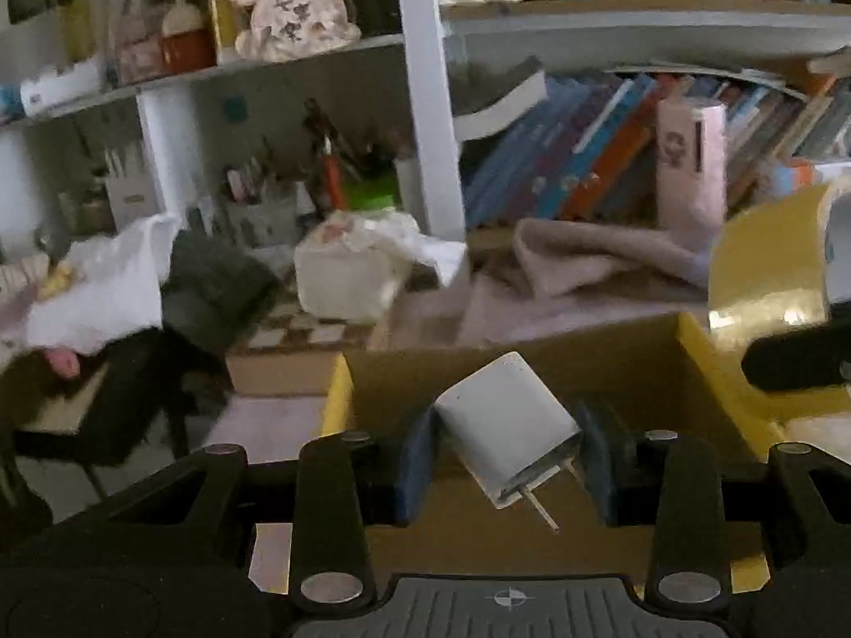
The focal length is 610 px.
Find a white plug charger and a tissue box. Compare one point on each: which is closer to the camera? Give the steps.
White plug charger: at (508, 429), depth ≈ 13.4 cm
Tissue box: at (347, 269), depth ≈ 55.6 cm
Comparison: 13.4 < 55.6
Closer to the camera: white plug charger
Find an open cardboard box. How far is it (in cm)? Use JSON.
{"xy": [576, 360], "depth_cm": 40.3}
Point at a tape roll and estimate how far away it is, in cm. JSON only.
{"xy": [781, 269], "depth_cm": 17.2}
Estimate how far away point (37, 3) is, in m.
0.81
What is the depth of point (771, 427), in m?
0.29
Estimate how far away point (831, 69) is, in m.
0.78
